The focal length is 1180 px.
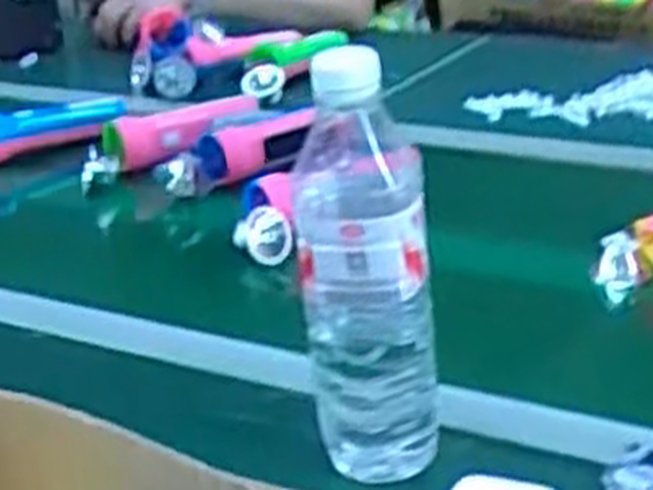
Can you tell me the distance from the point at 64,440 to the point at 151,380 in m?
0.225

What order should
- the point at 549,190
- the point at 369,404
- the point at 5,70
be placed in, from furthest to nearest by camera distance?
the point at 5,70 → the point at 549,190 → the point at 369,404

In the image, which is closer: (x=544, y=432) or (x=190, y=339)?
(x=544, y=432)

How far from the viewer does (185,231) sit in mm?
1123

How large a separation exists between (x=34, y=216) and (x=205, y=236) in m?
0.227

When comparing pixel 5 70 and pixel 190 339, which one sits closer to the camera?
pixel 190 339

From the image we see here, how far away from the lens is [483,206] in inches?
44.25

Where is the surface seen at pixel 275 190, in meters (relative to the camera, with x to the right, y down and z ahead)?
(-0.043, -0.046, 1.003)

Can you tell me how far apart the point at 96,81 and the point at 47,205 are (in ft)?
1.210

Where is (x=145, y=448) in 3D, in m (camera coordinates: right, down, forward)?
(-0.084, 0.095, 0.554)

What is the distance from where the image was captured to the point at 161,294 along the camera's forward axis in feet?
4.024

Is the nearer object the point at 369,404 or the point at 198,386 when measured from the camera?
the point at 369,404

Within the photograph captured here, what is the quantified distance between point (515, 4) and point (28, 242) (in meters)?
1.164

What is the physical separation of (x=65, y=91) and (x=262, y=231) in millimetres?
672

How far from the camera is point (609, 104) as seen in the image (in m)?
1.268

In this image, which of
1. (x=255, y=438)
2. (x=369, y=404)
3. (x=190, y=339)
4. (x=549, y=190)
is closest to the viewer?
(x=369, y=404)

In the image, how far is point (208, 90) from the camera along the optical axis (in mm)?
1445

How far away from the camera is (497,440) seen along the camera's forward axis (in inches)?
25.87

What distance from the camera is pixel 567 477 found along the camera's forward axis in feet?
2.041

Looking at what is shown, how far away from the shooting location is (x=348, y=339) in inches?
24.46

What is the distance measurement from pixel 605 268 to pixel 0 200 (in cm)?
67.6

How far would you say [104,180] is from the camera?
1195 millimetres

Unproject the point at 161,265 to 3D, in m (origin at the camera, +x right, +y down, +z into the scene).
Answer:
(-0.162, 0.020, 1.167)
